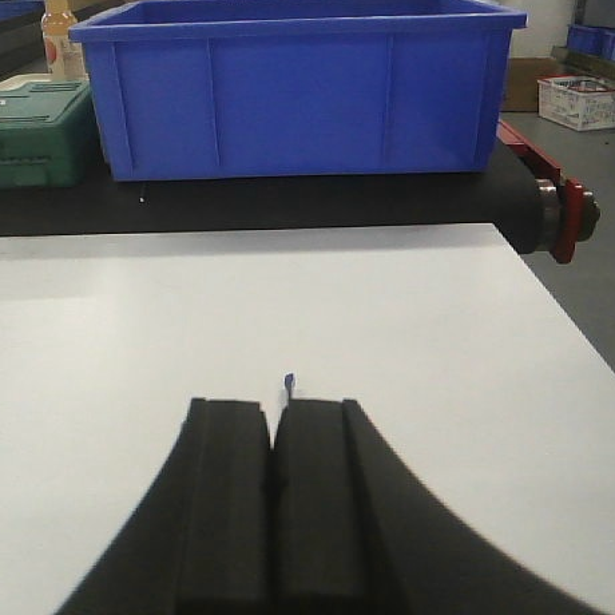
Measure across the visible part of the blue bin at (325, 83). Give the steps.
Physical size ~ 43.9 cm
Opposite edges: (94, 90), (503, 79)
Apparent size = sqrt((503 - 94)**2 + (90 - 79)**2) = 409 px
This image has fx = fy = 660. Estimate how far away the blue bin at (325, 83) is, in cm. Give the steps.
Depth = focal length * physical size / apparent size = 660 * 43.9 / 409 = 70.8 cm
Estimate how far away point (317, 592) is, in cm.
7.4
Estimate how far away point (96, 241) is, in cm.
72.4
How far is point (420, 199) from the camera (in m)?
0.746
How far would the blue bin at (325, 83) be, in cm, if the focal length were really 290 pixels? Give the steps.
Depth = focal length * physical size / apparent size = 290 * 43.9 / 409 = 31.1 cm
